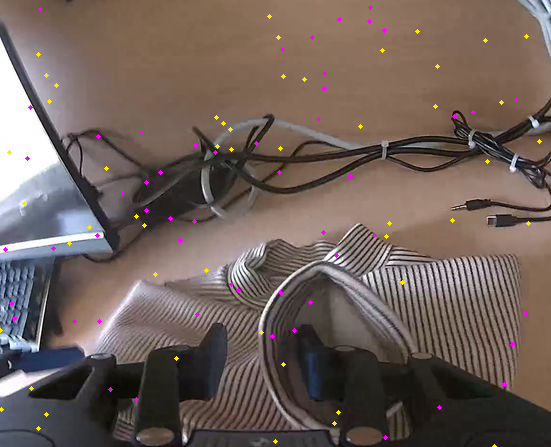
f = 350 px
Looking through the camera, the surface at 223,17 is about 29.3 centimetres away.
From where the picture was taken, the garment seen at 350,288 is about 14.1 centimetres away.
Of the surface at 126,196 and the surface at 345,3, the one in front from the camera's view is the surface at 345,3.
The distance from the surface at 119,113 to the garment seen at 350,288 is 33.5 centimetres.
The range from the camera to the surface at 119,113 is 36.4 centimetres.
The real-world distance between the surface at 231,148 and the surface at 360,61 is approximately 15.5 centimetres.
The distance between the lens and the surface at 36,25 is 28.6 centimetres.
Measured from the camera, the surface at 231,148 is 36.8 centimetres away.
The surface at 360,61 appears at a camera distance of 30.5 centimetres.
